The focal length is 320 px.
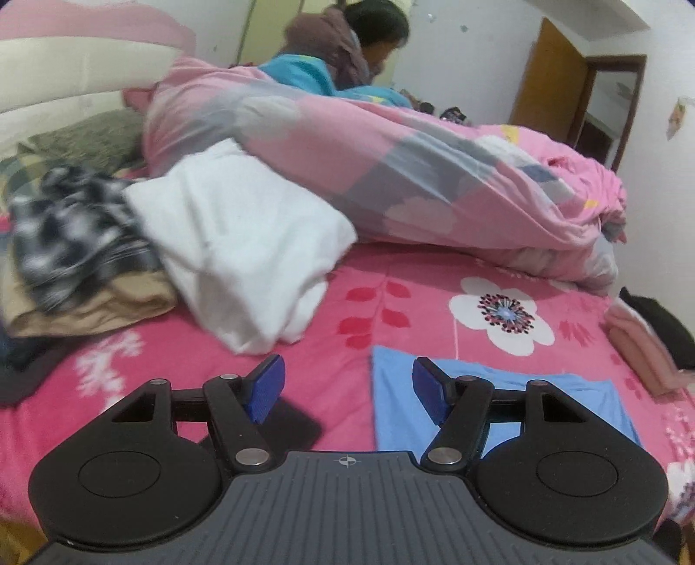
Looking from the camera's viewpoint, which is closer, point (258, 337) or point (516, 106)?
point (258, 337)

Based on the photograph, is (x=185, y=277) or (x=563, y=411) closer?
(x=563, y=411)

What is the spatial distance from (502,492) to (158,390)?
93 mm

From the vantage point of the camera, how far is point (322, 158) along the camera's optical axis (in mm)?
483

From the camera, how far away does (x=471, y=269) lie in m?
0.69

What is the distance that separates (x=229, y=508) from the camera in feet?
0.15

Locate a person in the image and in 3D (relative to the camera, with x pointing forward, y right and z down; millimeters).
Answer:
(348, 57), at (714, -1, -606)

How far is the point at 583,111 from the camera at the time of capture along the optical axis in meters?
2.00

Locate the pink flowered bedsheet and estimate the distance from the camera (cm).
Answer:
[413, 304], 52.8 cm

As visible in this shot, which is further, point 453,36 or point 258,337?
point 453,36

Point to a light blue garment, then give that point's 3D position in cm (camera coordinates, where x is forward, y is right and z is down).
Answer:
(402, 402), at (32.4, 5.7, 12.3)

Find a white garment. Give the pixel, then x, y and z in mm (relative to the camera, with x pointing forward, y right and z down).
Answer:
(243, 244), at (348, -117, -45)

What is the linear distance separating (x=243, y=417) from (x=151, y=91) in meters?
1.28

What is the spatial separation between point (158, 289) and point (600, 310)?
40.83 inches

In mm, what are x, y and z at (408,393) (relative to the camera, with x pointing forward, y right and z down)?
(336, 65, 118)

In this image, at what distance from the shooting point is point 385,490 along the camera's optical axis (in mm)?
50

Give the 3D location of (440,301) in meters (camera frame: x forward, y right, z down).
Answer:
(0.558, 0.161, 0.029)

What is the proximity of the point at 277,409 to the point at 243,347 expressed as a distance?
83mm

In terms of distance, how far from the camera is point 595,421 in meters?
0.06

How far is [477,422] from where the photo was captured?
2.80 inches

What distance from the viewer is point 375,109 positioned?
495 millimetres

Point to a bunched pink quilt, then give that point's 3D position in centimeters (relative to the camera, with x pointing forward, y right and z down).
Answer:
(391,152), at (47.5, 6.7, -20.5)

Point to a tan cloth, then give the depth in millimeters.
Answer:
(96, 309), 268 millimeters
